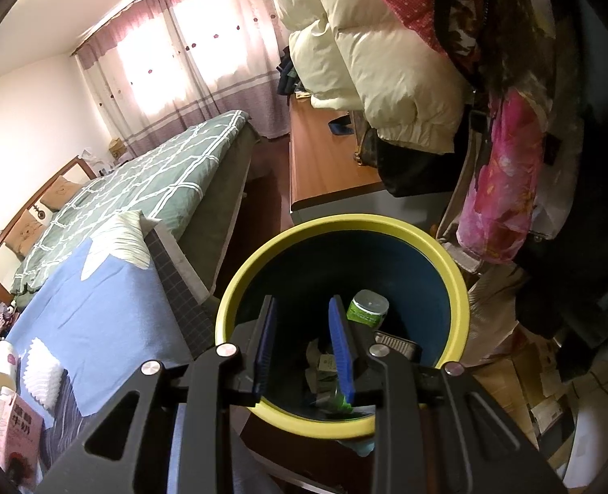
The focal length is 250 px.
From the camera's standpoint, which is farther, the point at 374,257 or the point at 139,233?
the point at 139,233

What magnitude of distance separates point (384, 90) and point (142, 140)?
138.84 inches

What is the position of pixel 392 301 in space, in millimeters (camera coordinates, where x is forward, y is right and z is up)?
(332, 125, -77)

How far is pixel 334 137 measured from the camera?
2.718 feet

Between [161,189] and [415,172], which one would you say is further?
[161,189]

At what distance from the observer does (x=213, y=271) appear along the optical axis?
97.3cm

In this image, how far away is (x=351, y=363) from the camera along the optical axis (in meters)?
0.073

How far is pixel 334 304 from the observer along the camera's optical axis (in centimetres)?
11.2

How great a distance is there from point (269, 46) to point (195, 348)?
9.329 ft

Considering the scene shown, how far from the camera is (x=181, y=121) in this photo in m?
2.528

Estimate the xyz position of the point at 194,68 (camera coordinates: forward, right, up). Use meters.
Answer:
(2.096, -1.250, 2.033)

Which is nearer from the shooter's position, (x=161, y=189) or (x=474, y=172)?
(x=474, y=172)

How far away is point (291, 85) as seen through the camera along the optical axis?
187.4 centimetres

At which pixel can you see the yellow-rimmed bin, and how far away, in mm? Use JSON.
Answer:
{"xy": [458, 297], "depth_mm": 180}

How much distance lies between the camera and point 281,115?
254.4 cm

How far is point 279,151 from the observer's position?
250.4 cm

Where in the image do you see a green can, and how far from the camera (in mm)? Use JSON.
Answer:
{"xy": [369, 308], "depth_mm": 320}

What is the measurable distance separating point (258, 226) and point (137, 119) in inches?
99.01

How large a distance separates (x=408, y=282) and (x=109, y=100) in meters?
3.848
